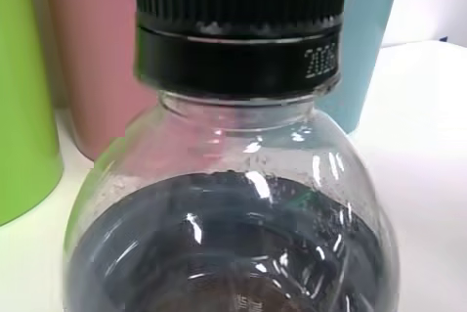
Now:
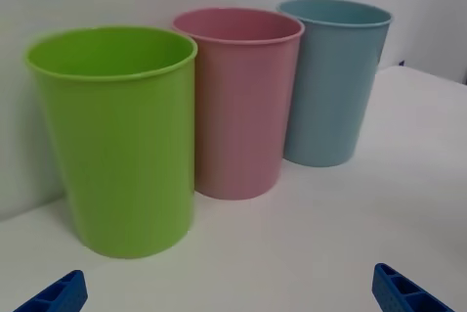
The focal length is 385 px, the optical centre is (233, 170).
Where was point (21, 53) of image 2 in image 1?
out of view
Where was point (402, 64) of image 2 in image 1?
[444, 39]
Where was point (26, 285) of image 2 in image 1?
out of view
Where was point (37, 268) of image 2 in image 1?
out of view
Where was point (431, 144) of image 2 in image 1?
out of view
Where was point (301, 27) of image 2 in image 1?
out of view
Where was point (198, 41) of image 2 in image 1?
out of view
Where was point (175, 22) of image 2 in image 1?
out of view
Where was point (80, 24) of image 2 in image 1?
out of view
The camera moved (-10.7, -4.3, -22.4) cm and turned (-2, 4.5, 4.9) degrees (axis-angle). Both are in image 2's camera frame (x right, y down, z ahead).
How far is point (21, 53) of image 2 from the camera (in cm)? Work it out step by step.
Same point in image 1: out of view, so can't triangulate
Depth by eye ≈ 40.6 cm
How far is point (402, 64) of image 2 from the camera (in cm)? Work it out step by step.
Same point in image 1: (444, 39)
Lens distortion: small
Without the rotation = (444, 39) rotated by (2, -4.5, -4.9) degrees = (397, 13)
Shift in y = 13 − 64 = -51 px
Pixels from centre = 13 − 170 = -157 px
Depth = (focal length × move down − pixels from centre × move ahead) ÷ shift = (385 × (-4.3) − (-157) × (-22.4)) ÷ (-51) = (-1655.5 − 3516.8) ÷ (-51) = -5172.3 ÷ (-51) = 101.4 cm
